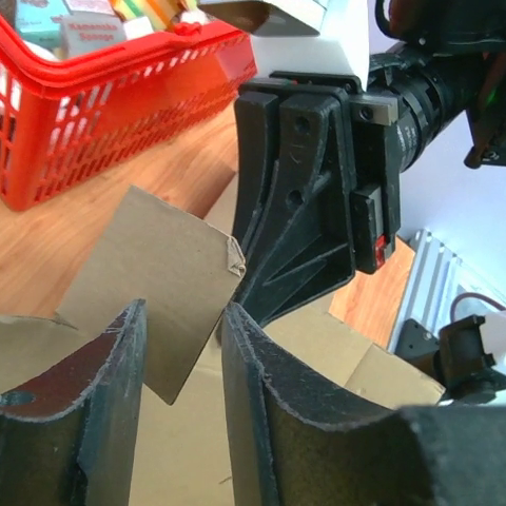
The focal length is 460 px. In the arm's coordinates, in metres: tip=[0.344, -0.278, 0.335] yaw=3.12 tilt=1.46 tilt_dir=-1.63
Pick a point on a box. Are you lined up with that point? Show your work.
Box: pixel (161, 257)
Where the gripper would land if lowered vertically: (171, 323)
Offset right in the image ≈ -0.006 m
Offset up in the image ≈ 0.023 m
Image right, in the arm's axes = (cos(yaw), sin(yaw)) = (cos(3.12), sin(3.12)) = (-1.000, 0.022)
Image up, in the arm's axes = (-sin(yaw), cos(yaw)) = (-0.022, -1.000)
Move = offset right × image right + offset up × image up = -0.006 × (-1.000, 0.022) + 0.023 × (-0.022, -1.000) = (0.005, -0.023) m
Target = tip + move = (0.344, -0.278) + (0.005, -0.023) = (0.349, -0.301) m
Length of the move = √(0.005² + (-0.023)²) = 0.024 m
Lined up (within 0.02 m)? 0.024 ≥ 0.02, so no
